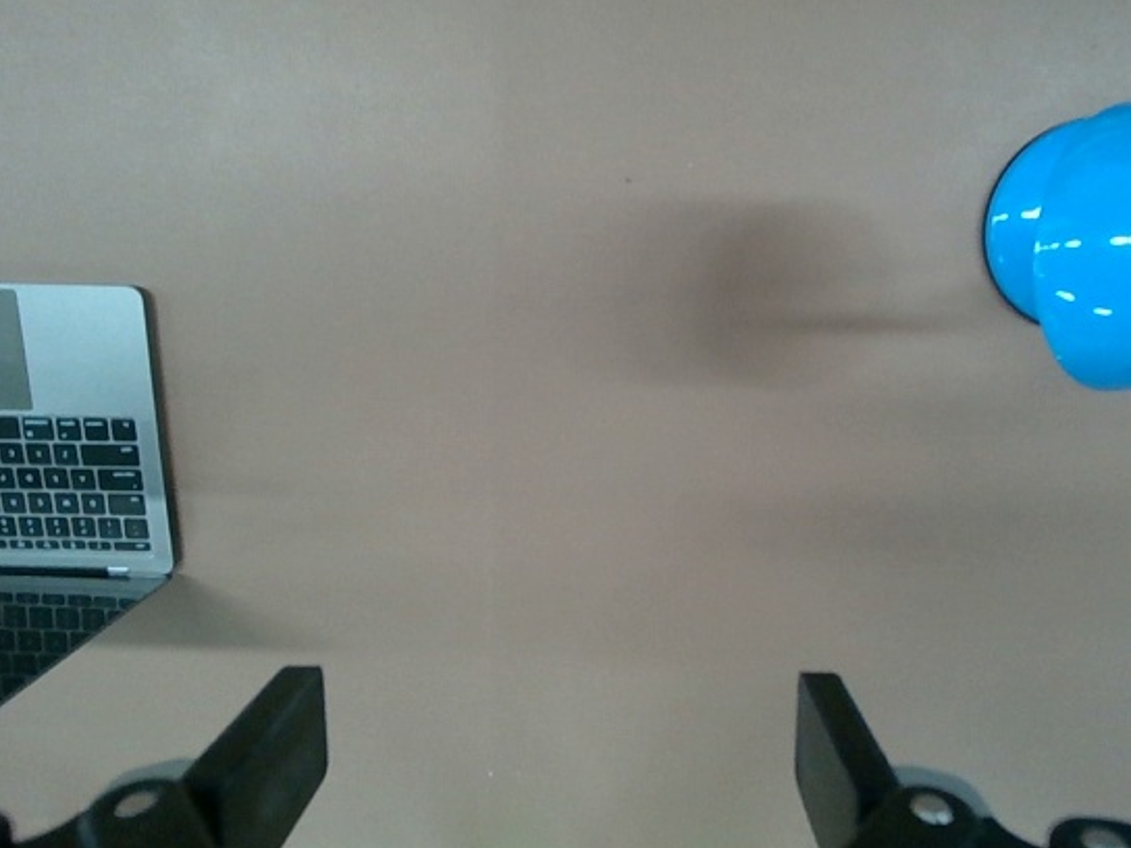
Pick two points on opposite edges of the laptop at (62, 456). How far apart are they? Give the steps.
True size ≈ 24.3 cm
Edge pixels: (62, 285), (62, 657)
Size in the image = 657 − 285 = 372 px
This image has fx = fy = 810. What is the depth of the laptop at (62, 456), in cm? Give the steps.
Distance = focal length × true size / size in the image = 810 × 24.3 / 372 = 52.9 cm
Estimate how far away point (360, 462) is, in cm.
57.5
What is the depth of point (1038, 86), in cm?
52.0
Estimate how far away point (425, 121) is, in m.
0.523
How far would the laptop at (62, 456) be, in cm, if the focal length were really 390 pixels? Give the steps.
Distance = focal length × true size / size in the image = 390 × 24.3 / 372 = 25.5 cm
